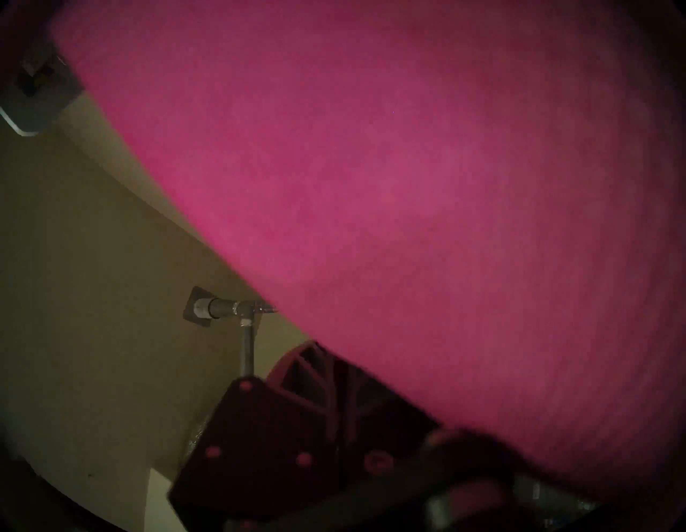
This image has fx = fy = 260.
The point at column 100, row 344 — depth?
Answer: 132.8cm
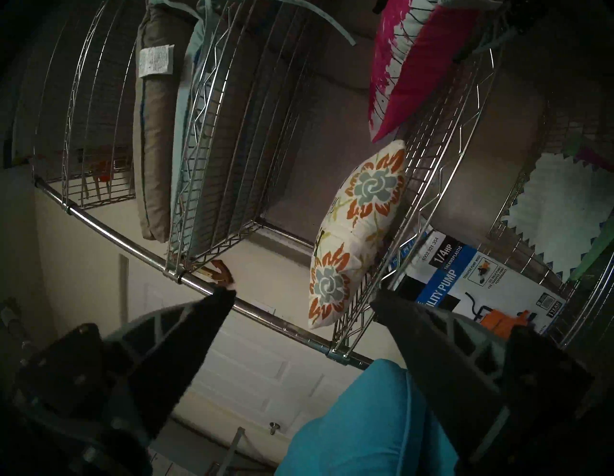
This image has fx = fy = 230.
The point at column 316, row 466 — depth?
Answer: 24.9cm
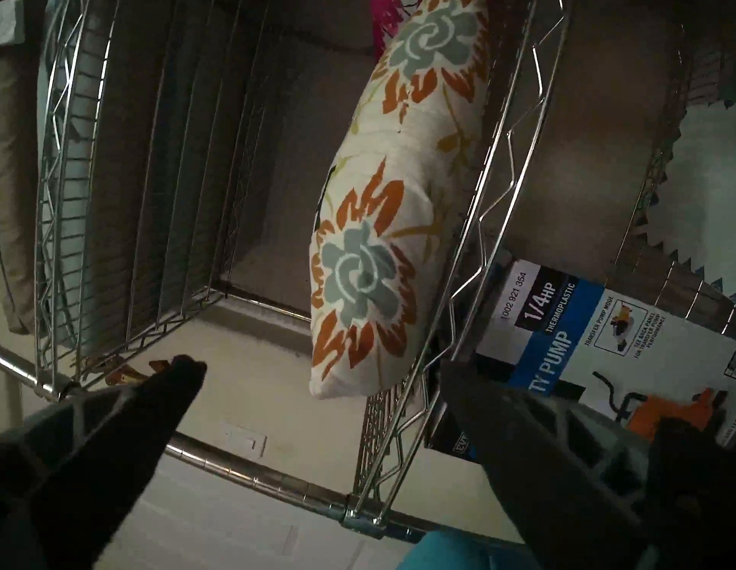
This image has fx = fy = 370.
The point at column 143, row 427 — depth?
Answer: 7.9cm
